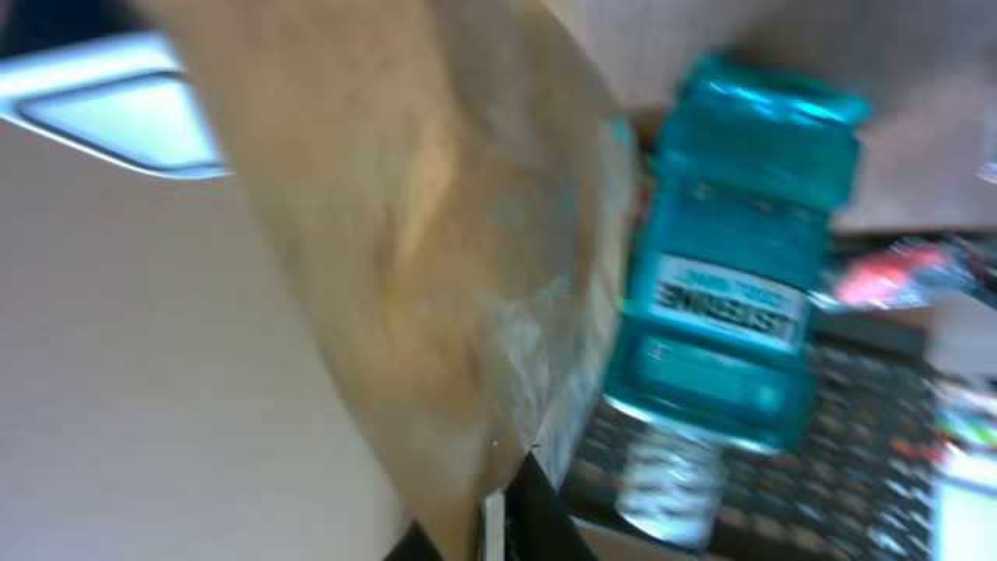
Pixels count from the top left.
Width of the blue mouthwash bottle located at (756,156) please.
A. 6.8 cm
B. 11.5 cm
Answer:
A.
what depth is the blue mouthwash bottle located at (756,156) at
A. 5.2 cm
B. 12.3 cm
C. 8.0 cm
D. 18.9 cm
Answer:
D.
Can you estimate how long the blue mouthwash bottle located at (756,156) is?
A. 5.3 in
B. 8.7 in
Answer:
A.
